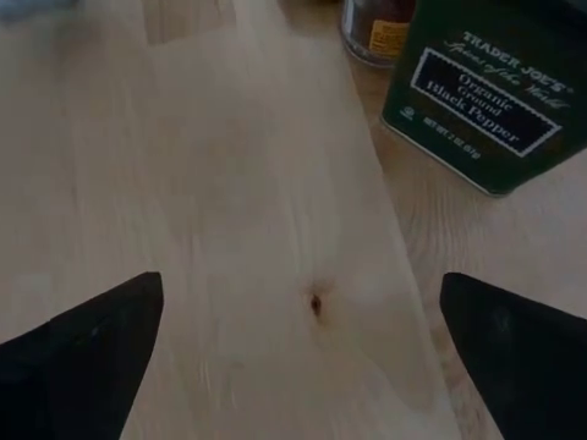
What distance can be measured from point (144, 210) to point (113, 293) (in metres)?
0.08

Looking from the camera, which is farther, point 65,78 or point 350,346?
point 65,78

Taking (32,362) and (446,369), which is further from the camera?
(446,369)

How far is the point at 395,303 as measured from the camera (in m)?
0.15

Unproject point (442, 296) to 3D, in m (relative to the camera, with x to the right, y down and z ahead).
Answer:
(0.041, 0.021, 0.112)

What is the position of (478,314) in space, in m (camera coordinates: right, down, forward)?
(0.042, 0.022, 0.093)

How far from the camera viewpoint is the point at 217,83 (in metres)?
0.17

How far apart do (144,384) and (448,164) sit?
0.14 m

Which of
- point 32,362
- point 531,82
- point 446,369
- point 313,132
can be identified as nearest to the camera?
point 32,362

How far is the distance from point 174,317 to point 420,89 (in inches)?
4.81

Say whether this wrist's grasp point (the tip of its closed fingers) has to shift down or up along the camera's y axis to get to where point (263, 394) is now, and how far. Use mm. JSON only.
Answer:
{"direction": "down", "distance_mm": 44}

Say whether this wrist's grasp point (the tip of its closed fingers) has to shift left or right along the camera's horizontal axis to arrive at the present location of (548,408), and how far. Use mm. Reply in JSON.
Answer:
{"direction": "right", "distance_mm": 44}

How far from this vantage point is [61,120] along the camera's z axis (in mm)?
176

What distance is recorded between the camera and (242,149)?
0.17 metres

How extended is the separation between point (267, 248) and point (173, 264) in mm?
39

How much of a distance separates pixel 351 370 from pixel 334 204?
0.06 metres

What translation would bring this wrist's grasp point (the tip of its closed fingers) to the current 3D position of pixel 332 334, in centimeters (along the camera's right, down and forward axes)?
(1.1, 2.2, 3.9)

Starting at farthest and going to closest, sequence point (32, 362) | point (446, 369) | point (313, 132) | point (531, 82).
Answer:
1. point (313, 132)
2. point (446, 369)
3. point (531, 82)
4. point (32, 362)

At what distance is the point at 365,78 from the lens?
17.1 cm

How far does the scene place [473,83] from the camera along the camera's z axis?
116 mm

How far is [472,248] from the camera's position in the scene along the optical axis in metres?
0.15

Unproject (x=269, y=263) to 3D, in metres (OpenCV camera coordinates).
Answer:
(-0.010, 0.017, 0.156)

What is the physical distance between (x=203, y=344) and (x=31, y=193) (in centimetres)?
10.4

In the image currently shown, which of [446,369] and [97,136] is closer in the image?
[446,369]

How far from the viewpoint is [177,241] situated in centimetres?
16.0

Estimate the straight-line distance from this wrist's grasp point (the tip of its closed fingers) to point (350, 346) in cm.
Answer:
4.9

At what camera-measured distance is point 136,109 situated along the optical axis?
0.17 m
